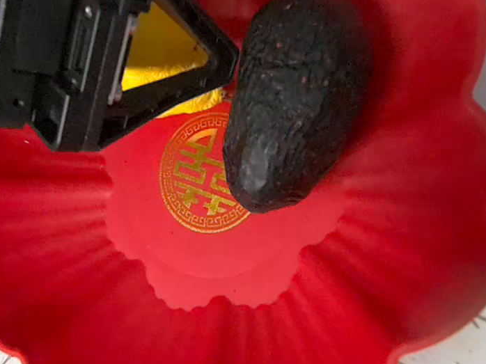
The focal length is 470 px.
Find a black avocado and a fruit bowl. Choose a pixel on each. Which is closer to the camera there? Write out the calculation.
Black avocado: at (306, 67), depth ≈ 18.1 cm
Fruit bowl: at (208, 331), depth ≈ 22.6 cm
Compare the depths: 18.1 < 22.6
Closer to the camera: black avocado
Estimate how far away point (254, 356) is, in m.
0.210
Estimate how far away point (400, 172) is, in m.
0.197
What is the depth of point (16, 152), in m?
0.256
